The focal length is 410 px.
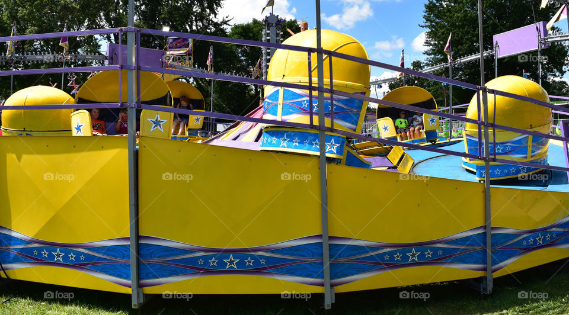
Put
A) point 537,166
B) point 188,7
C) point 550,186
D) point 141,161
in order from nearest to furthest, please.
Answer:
point 141,161
point 537,166
point 550,186
point 188,7

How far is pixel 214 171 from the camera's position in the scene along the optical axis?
383 centimetres

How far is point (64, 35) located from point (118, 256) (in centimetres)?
212

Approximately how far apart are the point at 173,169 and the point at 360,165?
289 cm

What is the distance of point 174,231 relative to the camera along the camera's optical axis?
379 cm

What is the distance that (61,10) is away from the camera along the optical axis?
1132 inches

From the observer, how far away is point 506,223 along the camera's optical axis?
466 cm

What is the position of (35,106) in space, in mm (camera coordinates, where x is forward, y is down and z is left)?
(3986, -503, 2442)

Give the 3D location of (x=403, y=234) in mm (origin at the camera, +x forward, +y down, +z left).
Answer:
(4219, 804, -1241)

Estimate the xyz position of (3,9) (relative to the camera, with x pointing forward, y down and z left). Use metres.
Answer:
(29.86, -10.92, 20.64)

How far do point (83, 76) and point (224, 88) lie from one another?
969 centimetres

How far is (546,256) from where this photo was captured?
16.4 feet

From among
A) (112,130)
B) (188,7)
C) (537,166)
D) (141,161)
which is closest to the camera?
(141,161)

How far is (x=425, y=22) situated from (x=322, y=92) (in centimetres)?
4035

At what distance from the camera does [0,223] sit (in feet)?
13.6

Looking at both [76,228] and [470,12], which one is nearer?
[76,228]

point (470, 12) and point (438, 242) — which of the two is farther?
point (470, 12)

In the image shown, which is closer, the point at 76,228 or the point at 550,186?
the point at 76,228

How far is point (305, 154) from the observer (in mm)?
4949

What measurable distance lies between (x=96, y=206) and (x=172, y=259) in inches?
34.5

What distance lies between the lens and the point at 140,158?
12.3 ft

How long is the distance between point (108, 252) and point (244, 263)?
129 centimetres

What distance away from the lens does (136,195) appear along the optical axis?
376 cm
